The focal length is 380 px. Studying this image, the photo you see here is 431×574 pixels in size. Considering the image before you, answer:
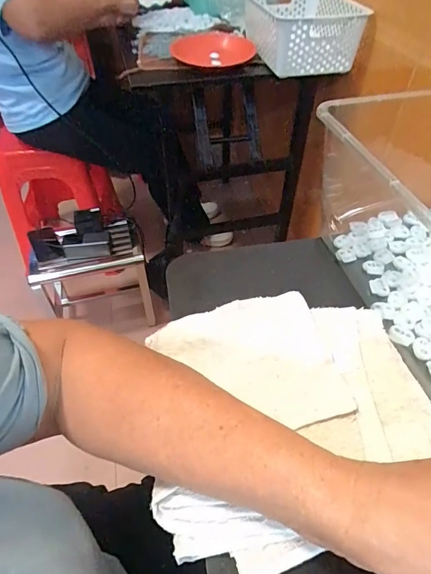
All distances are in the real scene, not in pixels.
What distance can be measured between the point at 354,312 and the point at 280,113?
0.82 metres

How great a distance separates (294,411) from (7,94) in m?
1.06

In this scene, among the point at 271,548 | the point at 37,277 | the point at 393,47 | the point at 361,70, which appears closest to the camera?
the point at 271,548

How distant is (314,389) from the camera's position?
0.30 metres

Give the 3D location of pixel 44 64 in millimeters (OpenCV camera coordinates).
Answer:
(-459, -595, 1018)

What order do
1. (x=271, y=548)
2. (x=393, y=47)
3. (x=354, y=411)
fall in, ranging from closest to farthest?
(x=271, y=548), (x=354, y=411), (x=393, y=47)

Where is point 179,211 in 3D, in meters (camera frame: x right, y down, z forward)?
(-0.153, -0.321, 1.616)

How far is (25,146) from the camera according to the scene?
3.669ft

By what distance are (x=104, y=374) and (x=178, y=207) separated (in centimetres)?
138.8

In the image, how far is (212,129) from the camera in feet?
3.60

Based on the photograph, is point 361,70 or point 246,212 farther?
point 246,212

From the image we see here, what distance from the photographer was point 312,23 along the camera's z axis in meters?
0.75

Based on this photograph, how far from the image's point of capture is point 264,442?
21.2cm

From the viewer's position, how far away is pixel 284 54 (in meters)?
0.82

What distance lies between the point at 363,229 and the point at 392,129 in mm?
415

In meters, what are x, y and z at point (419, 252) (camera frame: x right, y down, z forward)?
(0.227, -0.038, 0.425)

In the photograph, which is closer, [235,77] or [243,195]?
[235,77]

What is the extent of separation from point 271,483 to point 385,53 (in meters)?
0.91

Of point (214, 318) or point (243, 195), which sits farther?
point (243, 195)

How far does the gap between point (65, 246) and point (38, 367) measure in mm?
857

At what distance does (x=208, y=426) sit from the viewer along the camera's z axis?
9.03 inches

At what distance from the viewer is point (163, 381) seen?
0.26 m

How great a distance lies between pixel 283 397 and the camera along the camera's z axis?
299 millimetres
